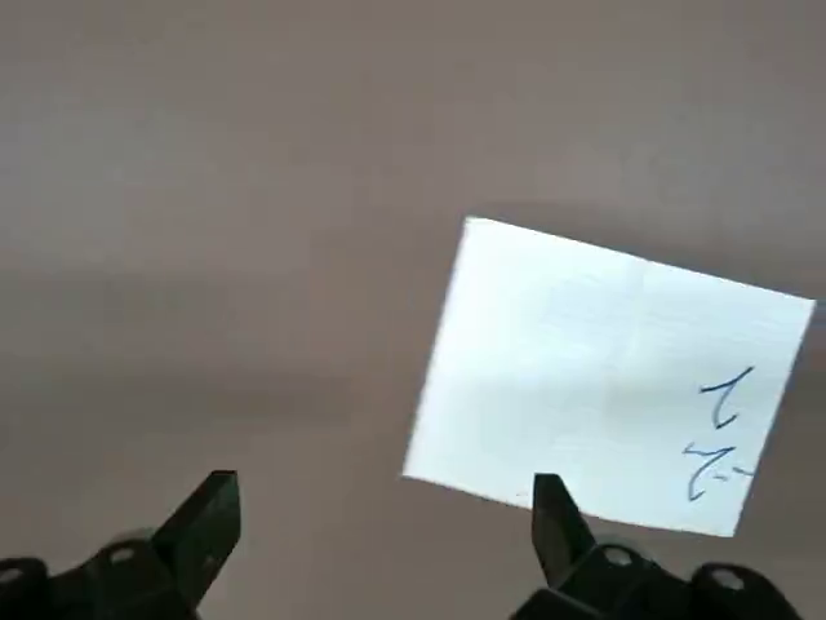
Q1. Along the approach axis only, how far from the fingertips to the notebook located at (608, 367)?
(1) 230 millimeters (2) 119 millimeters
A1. (1) 230 millimeters

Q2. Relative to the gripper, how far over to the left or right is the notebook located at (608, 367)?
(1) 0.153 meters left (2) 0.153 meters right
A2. (2) 0.153 meters right

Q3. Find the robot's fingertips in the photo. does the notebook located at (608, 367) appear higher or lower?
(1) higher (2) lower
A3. (1) higher

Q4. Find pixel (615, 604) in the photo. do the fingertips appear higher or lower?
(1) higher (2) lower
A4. (1) higher

